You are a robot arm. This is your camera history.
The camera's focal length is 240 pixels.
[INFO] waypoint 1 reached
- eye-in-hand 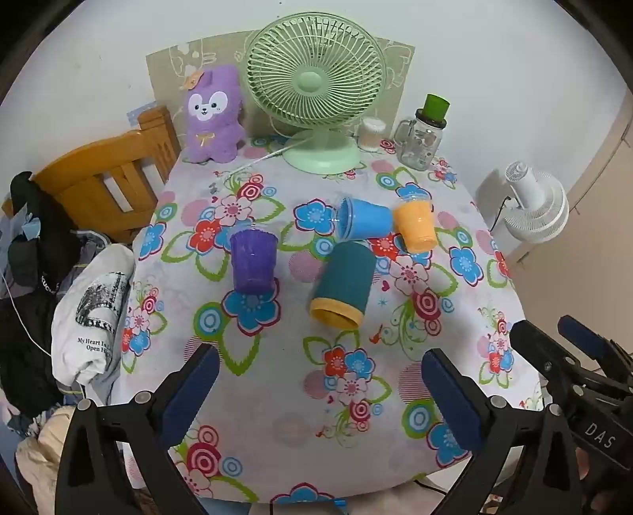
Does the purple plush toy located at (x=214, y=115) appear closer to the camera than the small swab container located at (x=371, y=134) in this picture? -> yes
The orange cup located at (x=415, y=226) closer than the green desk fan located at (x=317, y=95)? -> no
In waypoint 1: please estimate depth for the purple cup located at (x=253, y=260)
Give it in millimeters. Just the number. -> 298
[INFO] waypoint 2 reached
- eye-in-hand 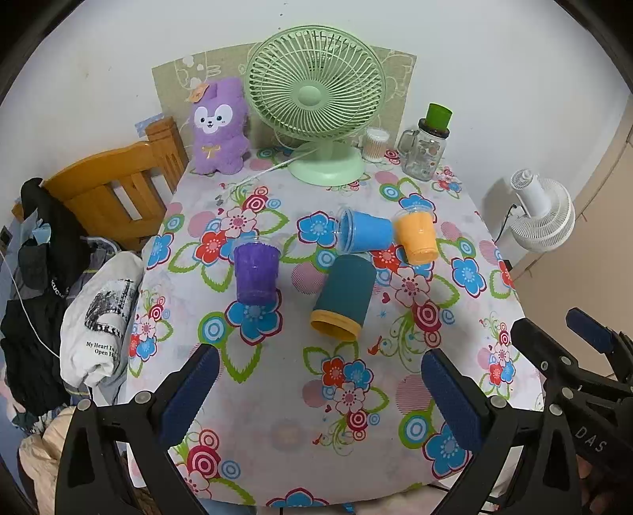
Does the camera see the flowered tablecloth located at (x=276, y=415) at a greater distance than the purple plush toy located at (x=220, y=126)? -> no
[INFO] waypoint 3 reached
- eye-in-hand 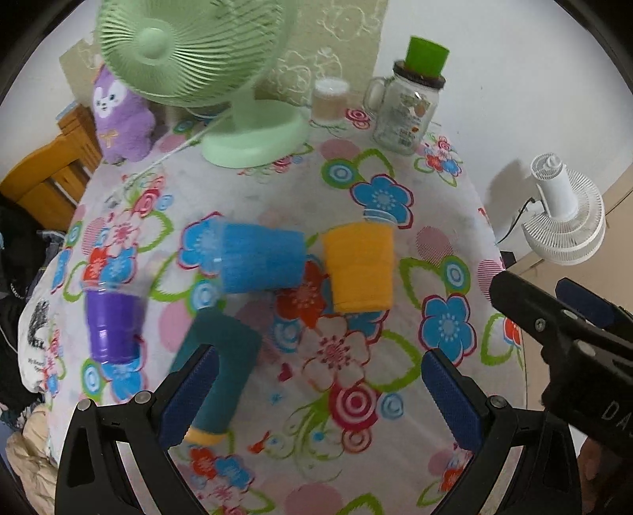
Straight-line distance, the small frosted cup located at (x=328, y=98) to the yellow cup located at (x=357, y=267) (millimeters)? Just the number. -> 278
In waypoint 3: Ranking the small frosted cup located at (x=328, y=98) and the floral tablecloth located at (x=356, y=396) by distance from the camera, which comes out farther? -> small frosted cup
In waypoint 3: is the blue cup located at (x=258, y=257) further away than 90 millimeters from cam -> yes
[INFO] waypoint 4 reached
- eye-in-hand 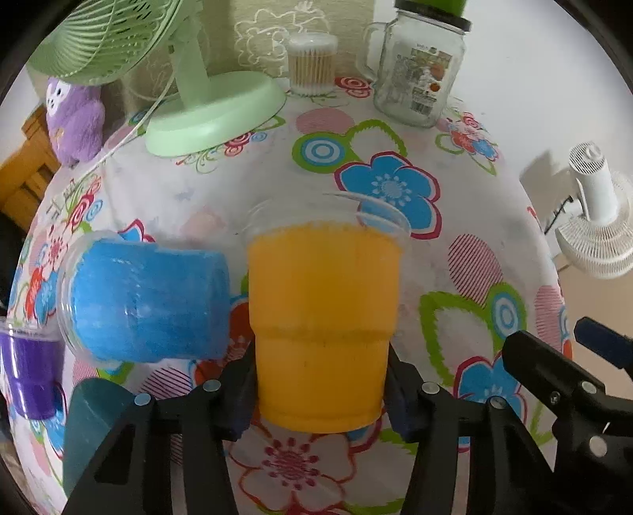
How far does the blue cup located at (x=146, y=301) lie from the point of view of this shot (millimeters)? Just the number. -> 82
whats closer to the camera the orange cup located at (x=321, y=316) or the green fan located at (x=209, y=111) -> orange cup
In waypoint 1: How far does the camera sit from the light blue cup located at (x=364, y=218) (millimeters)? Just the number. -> 345
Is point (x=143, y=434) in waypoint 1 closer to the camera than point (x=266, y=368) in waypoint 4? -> yes
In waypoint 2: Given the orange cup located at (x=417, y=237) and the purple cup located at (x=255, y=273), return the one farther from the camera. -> orange cup
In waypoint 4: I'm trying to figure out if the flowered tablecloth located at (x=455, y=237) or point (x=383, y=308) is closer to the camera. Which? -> point (x=383, y=308)
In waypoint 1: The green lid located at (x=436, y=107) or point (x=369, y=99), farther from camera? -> green lid located at (x=436, y=107)
